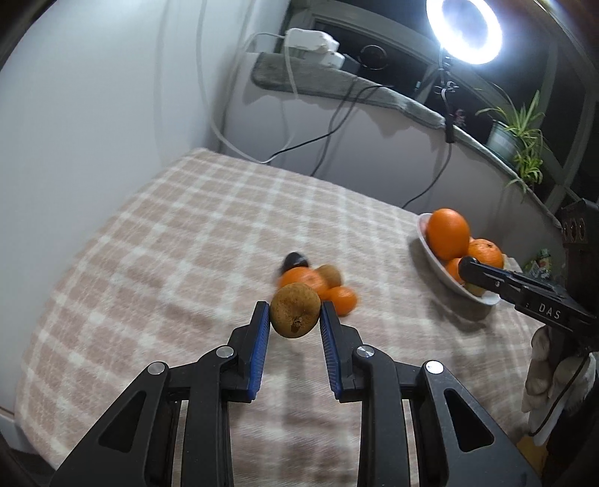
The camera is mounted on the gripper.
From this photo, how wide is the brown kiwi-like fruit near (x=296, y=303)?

2.6 cm

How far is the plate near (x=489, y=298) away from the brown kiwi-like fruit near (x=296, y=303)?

29.7 cm

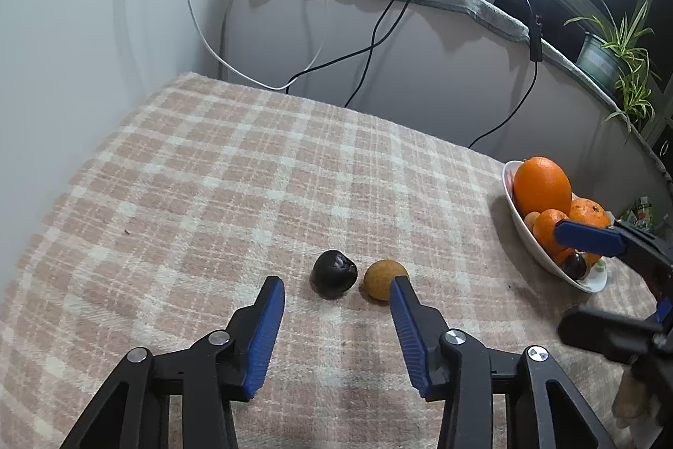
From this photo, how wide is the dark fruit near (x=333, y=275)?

2.6 cm

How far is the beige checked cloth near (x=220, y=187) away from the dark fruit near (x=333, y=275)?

10.3 cm

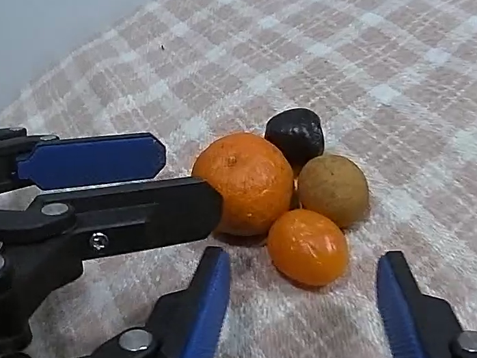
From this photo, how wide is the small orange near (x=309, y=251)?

2.8 cm

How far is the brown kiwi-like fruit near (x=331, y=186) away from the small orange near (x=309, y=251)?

2.5 cm

